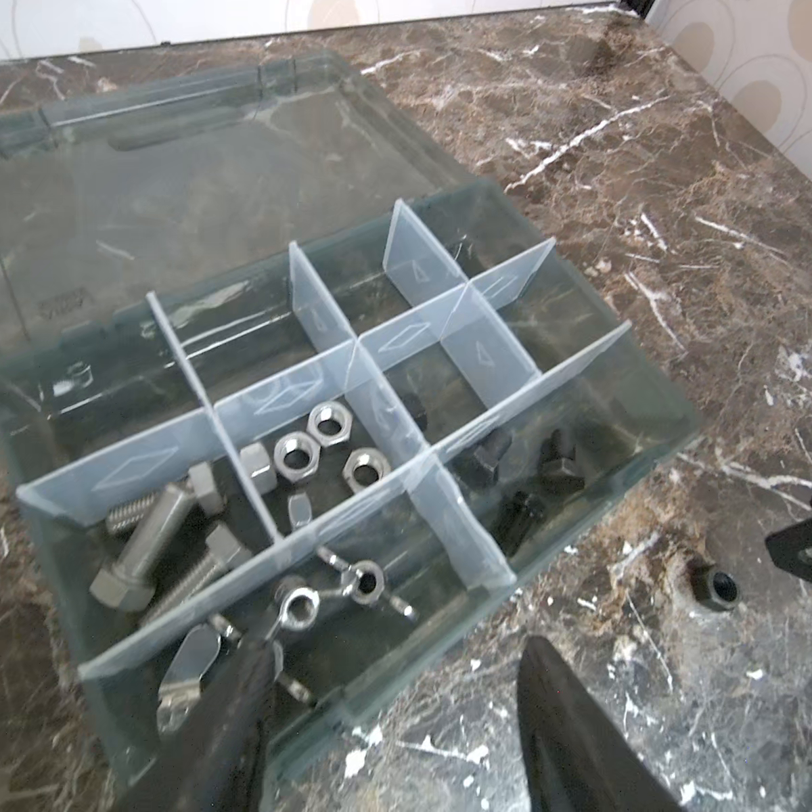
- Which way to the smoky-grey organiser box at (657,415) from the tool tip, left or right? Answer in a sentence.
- Aligning the TCP with the smoky-grey organiser box at (657,415) requires a shift to the right.
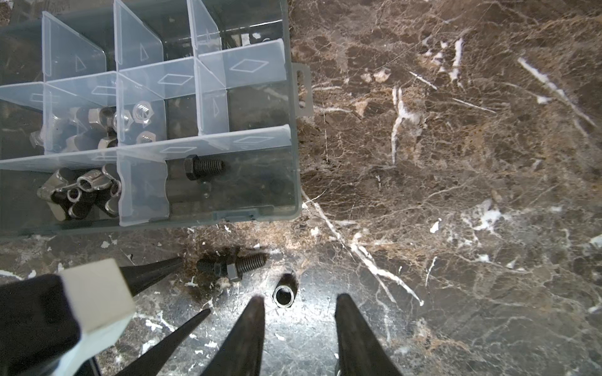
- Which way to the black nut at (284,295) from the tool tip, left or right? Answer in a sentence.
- Aligning the TCP with the black nut at (284,295) requires a shift to the left.
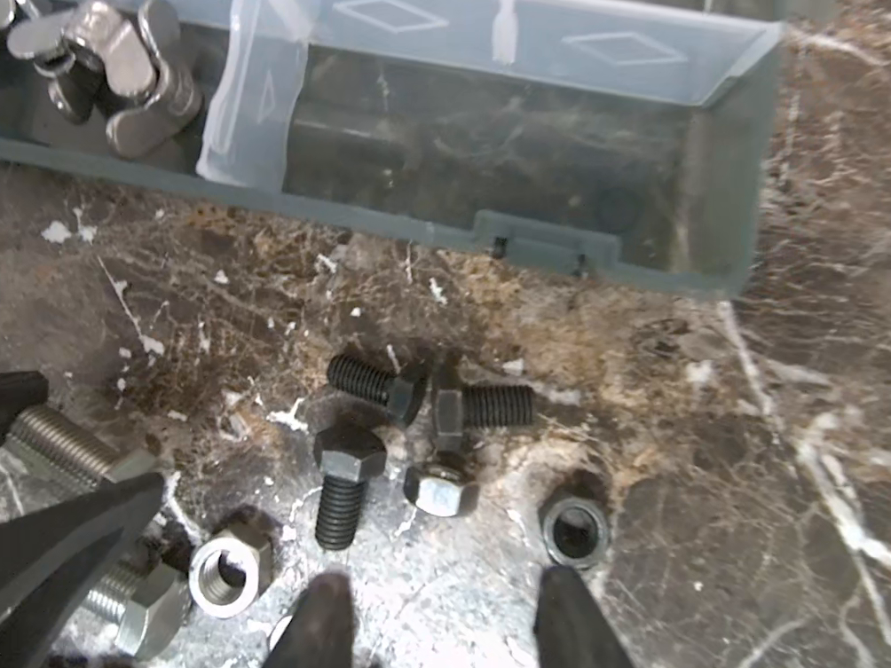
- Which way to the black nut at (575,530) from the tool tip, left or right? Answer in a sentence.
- Aligning the TCP with the black nut at (575,530) requires a shift to the right.
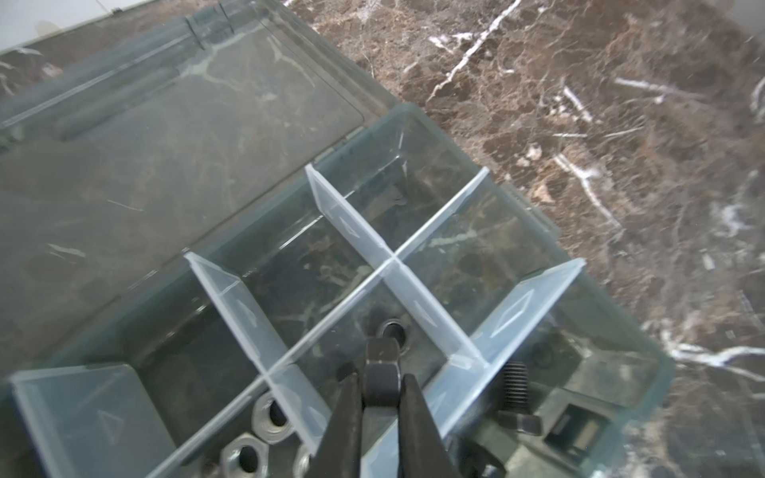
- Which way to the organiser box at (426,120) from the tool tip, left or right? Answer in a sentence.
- Aligning the TCP with the organiser box at (426,120) requires a shift to the right.
